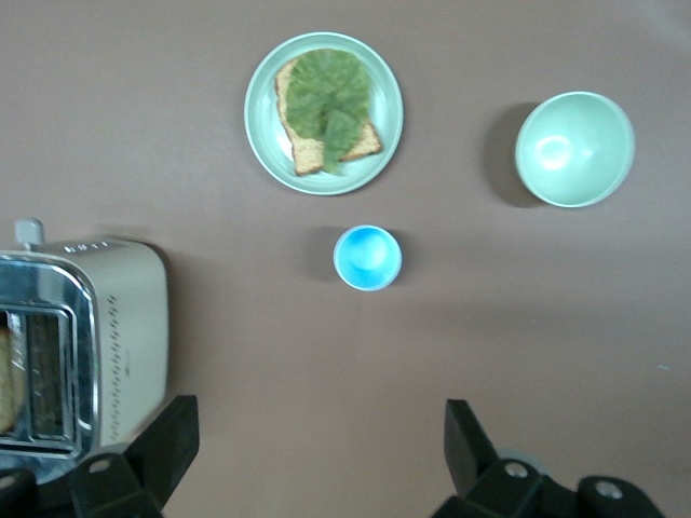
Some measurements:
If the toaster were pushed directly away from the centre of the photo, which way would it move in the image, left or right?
Left
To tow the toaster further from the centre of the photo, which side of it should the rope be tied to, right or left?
Left
